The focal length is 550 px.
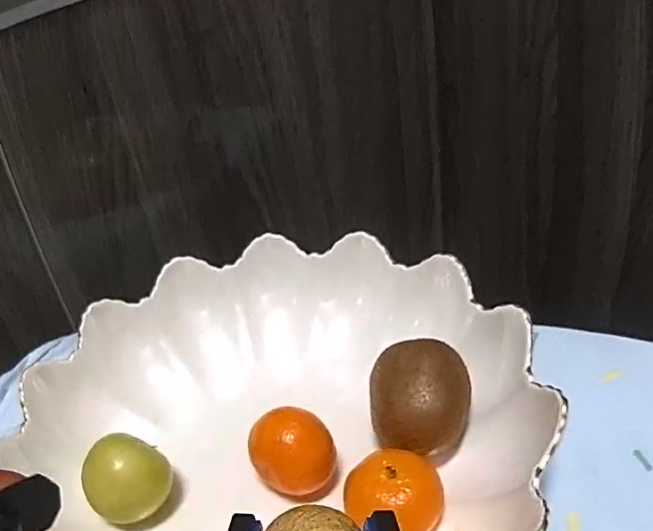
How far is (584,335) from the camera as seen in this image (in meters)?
0.36

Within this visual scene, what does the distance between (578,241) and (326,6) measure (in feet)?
1.07

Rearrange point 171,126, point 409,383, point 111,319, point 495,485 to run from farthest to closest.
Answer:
point 171,126 → point 111,319 → point 409,383 → point 495,485

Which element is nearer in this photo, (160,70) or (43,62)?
(43,62)

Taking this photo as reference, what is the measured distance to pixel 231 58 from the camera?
484 millimetres

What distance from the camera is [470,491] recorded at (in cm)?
24.3

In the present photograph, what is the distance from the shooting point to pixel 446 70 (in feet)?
1.86

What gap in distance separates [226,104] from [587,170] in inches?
12.92

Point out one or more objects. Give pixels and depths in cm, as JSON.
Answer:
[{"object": "white scalloped bowl", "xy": [303, 306], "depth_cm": 35.6}, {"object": "kiwi", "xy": [421, 397], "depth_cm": 25.4}, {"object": "green fruit", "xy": [127, 477], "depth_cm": 23.9}]

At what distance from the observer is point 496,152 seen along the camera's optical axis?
1.770 feet

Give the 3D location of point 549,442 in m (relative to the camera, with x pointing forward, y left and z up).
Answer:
(0.208, -0.094, -0.070)

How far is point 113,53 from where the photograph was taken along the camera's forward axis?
0.43 metres

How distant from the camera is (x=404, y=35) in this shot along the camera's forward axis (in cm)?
55.1

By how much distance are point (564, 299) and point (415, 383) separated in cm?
32.1

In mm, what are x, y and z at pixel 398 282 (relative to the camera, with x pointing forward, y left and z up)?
(337, -44, -10)

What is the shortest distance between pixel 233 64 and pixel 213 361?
289 millimetres

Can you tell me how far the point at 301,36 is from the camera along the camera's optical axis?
1.654 feet

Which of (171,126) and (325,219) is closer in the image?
(171,126)
